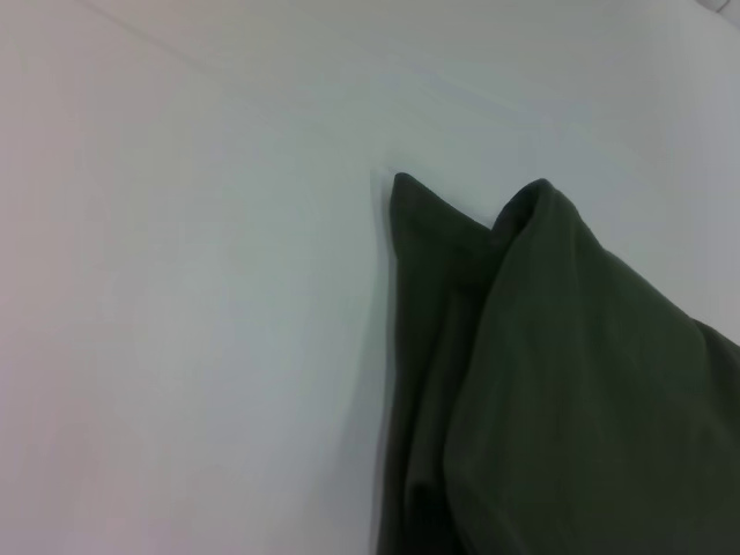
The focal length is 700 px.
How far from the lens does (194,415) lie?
7.87 inches

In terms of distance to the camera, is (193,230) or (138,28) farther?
(138,28)

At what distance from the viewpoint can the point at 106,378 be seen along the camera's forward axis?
192 mm

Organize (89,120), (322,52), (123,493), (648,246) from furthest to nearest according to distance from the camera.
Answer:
(648,246)
(322,52)
(89,120)
(123,493)

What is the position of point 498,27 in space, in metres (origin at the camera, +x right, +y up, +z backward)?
(0.089, 0.167, -0.464)

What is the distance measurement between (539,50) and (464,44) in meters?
0.081

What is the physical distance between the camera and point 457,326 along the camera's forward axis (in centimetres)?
25.8

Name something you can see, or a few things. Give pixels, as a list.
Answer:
- shirt (544, 370)

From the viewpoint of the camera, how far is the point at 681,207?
0.458 m

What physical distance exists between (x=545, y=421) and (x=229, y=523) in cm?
11.8

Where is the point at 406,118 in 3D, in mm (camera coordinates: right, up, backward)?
(22, 80, -345)

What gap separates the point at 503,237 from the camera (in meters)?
0.281

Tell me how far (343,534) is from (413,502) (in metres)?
0.024

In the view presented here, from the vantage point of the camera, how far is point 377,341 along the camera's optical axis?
9.95 inches

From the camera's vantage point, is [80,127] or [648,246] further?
[648,246]

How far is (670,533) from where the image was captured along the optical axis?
25.9cm

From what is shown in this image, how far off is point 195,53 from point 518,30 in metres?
0.268

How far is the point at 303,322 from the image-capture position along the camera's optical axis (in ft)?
0.786
